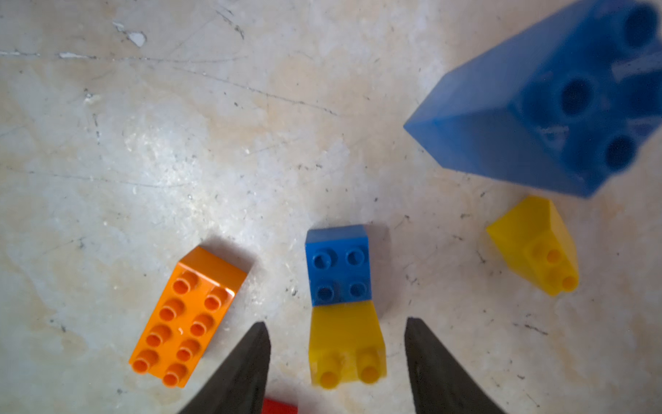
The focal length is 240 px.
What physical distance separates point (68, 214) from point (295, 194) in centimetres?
12.2

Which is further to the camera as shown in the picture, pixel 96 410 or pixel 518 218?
pixel 96 410

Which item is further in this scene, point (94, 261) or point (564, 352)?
point (564, 352)

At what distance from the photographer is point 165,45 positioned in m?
0.12

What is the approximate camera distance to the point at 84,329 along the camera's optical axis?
0.15m

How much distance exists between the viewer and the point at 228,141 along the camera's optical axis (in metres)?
0.13

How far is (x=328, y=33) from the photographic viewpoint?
0.389 ft

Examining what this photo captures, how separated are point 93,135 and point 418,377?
0.18 meters

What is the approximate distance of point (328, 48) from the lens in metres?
0.12

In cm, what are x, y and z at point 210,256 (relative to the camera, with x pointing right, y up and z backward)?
(-6.7, -2.5, -13.8)

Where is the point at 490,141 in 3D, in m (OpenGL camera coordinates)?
(0.048, 0.018, -0.072)

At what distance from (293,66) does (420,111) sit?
66 mm

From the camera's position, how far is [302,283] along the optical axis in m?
0.15

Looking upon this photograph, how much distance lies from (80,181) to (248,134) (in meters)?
0.09

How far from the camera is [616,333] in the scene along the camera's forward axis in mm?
161

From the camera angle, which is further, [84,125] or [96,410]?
[96,410]

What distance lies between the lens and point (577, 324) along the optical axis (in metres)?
0.16
